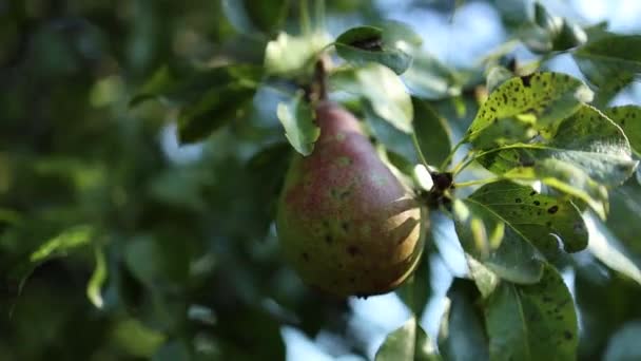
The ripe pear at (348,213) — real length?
approximately 8.7 cm
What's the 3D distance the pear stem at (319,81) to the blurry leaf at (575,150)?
approximately 18.0 cm
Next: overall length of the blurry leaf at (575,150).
approximately 6.3 cm
